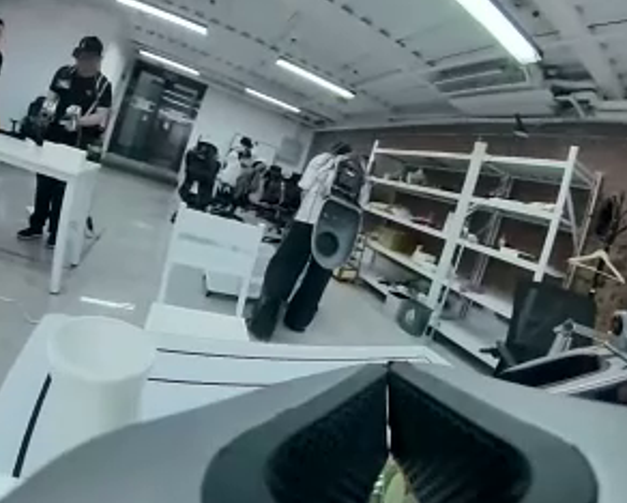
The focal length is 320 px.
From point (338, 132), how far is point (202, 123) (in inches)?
88.02

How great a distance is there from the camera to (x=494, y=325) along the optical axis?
2.922 m

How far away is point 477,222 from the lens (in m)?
3.228

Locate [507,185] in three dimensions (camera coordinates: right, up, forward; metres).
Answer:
(2.079, 0.667, 3.015)

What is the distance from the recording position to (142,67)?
460.3 centimetres

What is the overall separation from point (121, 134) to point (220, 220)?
472.7cm

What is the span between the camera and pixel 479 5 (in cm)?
147.1

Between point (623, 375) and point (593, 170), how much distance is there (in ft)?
10.297

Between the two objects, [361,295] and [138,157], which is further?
[138,157]

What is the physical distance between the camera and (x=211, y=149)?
13.931 ft

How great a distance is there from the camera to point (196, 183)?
435.3cm

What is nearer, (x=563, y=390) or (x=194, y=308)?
(x=563, y=390)

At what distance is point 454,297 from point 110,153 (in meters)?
5.483

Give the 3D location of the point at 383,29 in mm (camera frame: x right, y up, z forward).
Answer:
(664, 2334, 2843)

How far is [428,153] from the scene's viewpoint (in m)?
3.392

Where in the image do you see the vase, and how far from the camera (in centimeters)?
(97, 364), 15.4 centimeters

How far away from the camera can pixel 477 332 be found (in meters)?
2.942

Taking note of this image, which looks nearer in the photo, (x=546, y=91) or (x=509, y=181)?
(x=546, y=91)
